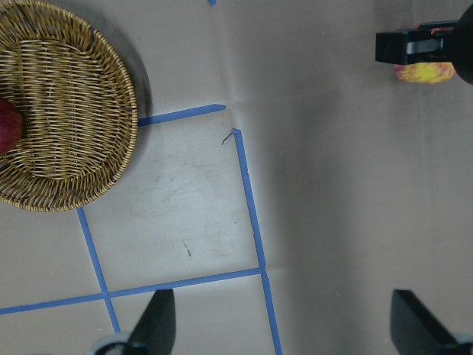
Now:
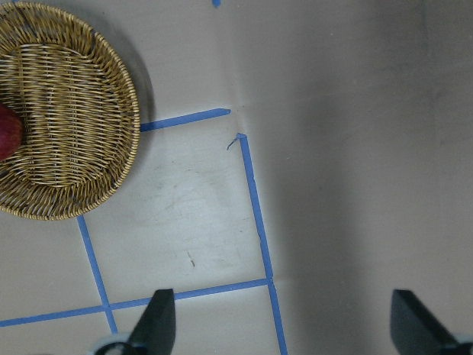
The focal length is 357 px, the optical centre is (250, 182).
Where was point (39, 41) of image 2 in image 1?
[38, 37]
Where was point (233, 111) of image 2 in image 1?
[228, 107]
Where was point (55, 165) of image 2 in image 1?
[55, 158]
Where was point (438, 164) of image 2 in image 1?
[424, 159]
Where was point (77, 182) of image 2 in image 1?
[76, 175]
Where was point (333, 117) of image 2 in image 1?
[324, 113]
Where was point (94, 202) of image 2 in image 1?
[94, 194]
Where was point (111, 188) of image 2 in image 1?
[110, 181]
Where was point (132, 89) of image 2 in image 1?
[130, 85]
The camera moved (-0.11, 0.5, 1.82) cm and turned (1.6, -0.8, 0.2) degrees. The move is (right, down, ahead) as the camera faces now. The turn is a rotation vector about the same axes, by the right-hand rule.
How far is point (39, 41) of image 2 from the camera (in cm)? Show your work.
Match in image 1: (38, 37)
Lens distortion: small
With the camera's turn undone = (38, 37) rotated by (-1.6, 0.8, -0.2) degrees = (46, 50)
Disparity in y = 50 - 41 = 9 px, too small to triangulate
Estimated depth ≈ 42.7 cm
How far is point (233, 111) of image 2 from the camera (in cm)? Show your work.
Match in image 1: (228, 107)
Lens distortion: small
With the camera's turn undone = (228, 107) rotated by (-1.6, 0.8, -0.2) degrees = (233, 117)
Disparity in y = 117 - 111 = 6 px, too small to triangulate
Estimated depth ≈ 44.7 cm
